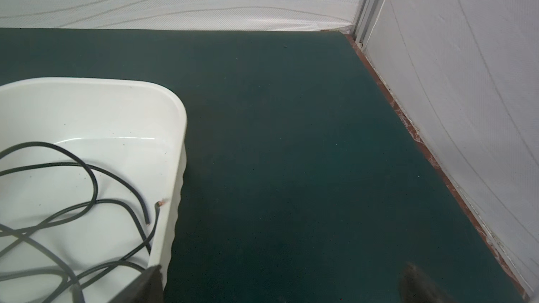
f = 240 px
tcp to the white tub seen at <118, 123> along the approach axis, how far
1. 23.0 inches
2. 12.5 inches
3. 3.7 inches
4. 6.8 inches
4.
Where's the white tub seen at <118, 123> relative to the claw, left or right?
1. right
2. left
2.
